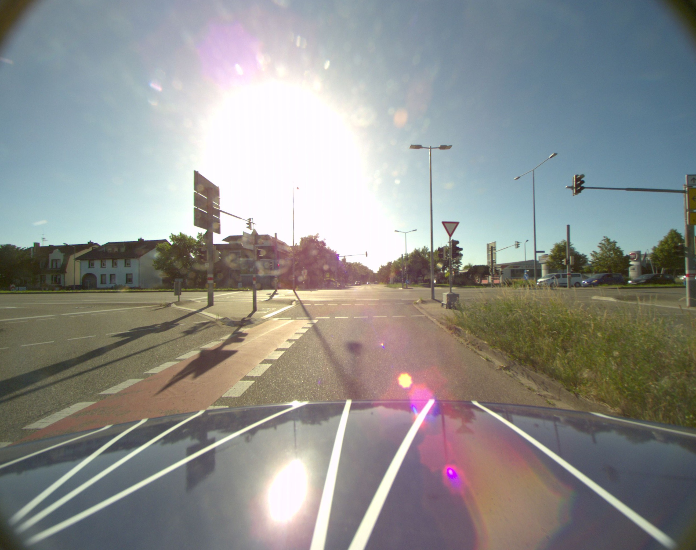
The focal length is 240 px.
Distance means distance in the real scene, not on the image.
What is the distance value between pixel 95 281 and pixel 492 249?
72.8 m

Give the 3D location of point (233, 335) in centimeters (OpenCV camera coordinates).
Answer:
(-331, 166, 700)

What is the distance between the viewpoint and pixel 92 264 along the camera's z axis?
1916 inches

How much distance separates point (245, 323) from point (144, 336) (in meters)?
2.77

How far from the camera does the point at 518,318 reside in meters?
5.28

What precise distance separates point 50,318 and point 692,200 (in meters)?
28.4

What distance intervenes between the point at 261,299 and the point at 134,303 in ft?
25.0

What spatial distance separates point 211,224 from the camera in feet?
44.2

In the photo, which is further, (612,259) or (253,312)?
(612,259)

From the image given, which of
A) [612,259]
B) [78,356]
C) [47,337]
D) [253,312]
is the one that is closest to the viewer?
[78,356]

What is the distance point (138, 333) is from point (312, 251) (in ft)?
159

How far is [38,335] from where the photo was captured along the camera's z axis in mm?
7491

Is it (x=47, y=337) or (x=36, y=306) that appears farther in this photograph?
(x=36, y=306)

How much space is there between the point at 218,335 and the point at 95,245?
7121 centimetres

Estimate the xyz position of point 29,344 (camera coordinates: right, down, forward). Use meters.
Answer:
(-8.60, 1.78, 6.57)

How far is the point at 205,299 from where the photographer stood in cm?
1753

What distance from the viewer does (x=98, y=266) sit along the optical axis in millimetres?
48123

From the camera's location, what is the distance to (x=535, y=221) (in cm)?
2400

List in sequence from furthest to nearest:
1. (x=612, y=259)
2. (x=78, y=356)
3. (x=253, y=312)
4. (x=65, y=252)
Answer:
1. (x=65, y=252)
2. (x=612, y=259)
3. (x=253, y=312)
4. (x=78, y=356)

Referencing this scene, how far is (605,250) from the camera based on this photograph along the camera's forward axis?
45.8m

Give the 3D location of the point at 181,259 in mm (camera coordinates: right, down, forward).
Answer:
(-29658, -3256, 43290)

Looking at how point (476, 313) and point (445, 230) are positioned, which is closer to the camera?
point (476, 313)

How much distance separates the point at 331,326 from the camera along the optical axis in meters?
8.03
